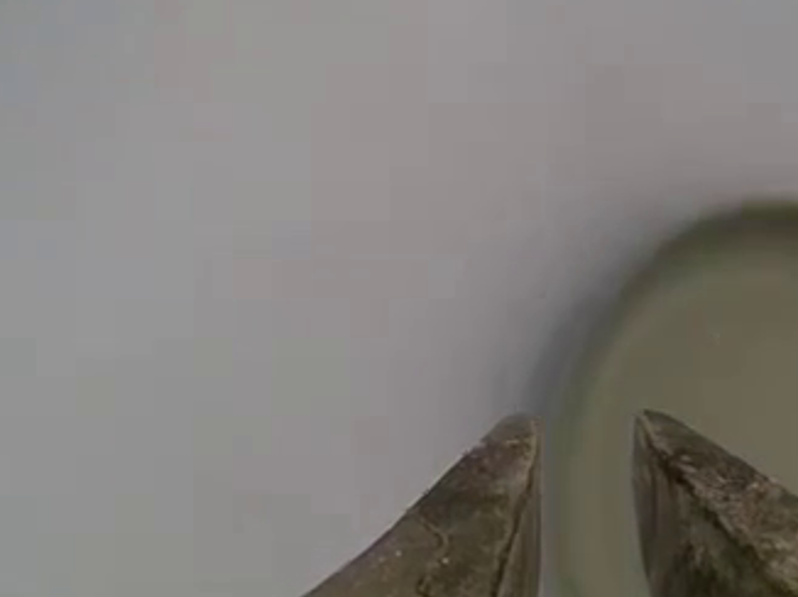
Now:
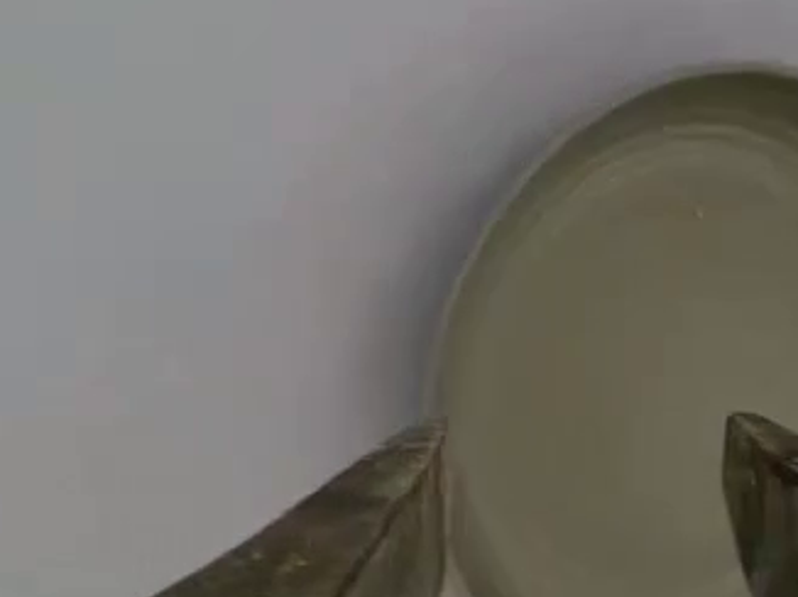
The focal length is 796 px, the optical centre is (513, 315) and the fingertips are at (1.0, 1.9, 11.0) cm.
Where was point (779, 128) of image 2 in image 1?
[776, 241]
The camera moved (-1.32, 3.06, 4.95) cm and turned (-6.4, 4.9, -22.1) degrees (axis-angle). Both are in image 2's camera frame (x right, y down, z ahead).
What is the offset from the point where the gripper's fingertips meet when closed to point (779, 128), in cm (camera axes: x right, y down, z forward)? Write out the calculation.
Same point in image 1: (776, 241)
Lens distortion: small
With the camera's turn undone = (776, 241) rotated by (6.4, -4.9, 22.1) degrees = (731, 246)
Disparity in y = 246 − 128 = 118 px
Pixels from centre = 246 − 315 = -69 px
Depth = (focal length × move down − pixels from centre × move ahead) / disparity = (796 × 3.06 − (-69) × 4.95) / 118 = (2435.76 − (-341.55)) / 118 = 2777.31 / 118 = 23.5 cm
Right of the camera = (x − centre x) × depth / focal length = (779 − 513) × 23.5 / 796 = 7.9 cm
Down from the camera = (y − centre y) × depth / focal length = (128 − 315) × 23.5 / 796 = -5.5 cm
From the fingertips = (right, down, depth) − fingertips = (7.9, -5.5, 23.5) − (1.0, 1.9, 11.0) = (6.9, -7.4, 12.5) cm
Would closing now pinch that exact spot? no
